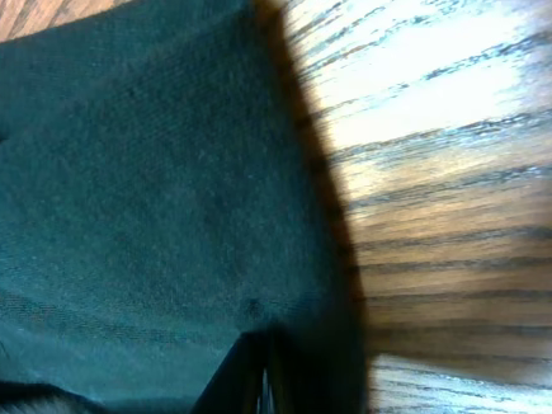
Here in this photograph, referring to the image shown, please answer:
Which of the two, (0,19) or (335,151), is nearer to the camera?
(335,151)

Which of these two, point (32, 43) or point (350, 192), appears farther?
point (32, 43)

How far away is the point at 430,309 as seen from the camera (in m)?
0.08

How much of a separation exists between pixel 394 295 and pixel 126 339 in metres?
0.08

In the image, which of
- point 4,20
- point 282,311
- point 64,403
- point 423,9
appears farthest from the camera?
point 64,403

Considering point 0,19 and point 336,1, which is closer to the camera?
point 336,1

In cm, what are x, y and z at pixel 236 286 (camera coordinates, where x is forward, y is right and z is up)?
(8.9, -0.9, -1.7)

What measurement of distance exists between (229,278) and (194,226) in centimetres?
1.4

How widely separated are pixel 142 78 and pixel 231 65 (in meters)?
0.02

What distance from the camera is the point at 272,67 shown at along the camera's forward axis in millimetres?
73

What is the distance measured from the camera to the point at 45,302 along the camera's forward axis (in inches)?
5.18

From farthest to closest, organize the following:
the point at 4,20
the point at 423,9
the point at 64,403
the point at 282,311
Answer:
the point at 64,403
the point at 4,20
the point at 282,311
the point at 423,9

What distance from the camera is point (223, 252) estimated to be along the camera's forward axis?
88 mm

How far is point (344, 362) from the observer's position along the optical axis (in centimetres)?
8.9

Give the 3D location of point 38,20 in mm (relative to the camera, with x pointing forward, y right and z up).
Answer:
(104, -62, 48)

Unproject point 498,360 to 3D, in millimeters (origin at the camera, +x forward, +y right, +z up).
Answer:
(77, 41, -28)

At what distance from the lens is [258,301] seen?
0.09 m

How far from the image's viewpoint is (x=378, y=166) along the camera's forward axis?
7.3 centimetres

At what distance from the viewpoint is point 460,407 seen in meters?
0.09

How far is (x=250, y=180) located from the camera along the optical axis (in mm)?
80

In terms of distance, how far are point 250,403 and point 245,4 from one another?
68 mm

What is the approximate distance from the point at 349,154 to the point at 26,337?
15.3 cm

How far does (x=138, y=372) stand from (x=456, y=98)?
12.1cm
